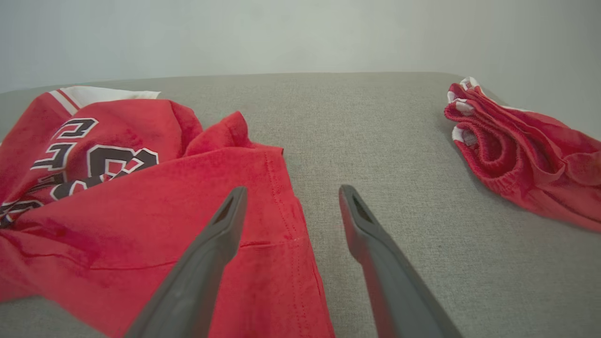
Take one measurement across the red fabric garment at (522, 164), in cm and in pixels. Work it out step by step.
Physical size ≈ 7.9 cm
Edges: (506, 198), (547, 116)
Size in pixels = √((547 - 506)² + (198 - 116)²) = 92 px
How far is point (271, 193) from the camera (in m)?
0.189
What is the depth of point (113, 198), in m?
0.171
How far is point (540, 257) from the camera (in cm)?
17.5
